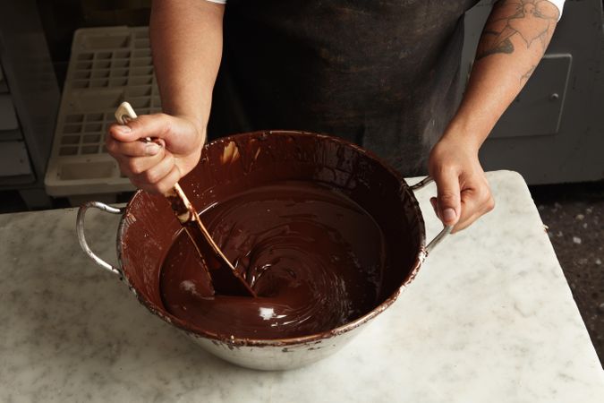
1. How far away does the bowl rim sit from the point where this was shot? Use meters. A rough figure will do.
around 1.2 m
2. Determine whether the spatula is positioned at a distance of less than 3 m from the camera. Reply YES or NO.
YES
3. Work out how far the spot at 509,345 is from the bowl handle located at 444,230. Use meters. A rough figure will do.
around 0.2 m
